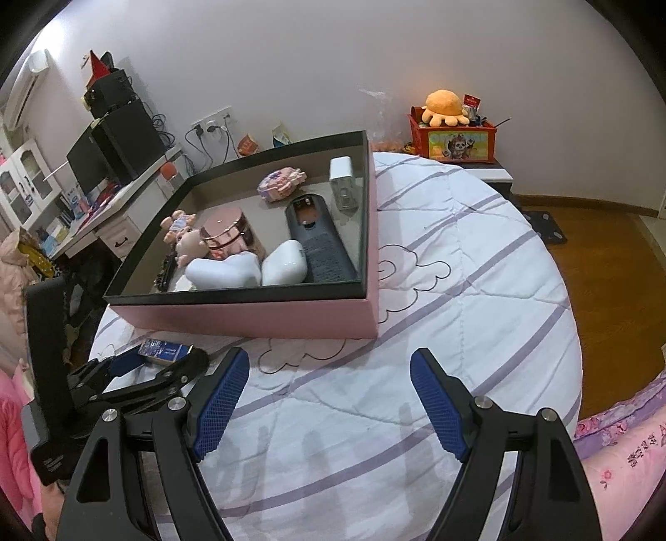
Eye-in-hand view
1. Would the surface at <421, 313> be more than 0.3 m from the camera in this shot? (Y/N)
N
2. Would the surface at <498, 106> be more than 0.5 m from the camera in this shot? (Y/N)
Y
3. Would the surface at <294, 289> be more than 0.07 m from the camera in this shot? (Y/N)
Y
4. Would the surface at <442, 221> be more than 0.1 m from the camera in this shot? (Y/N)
Y
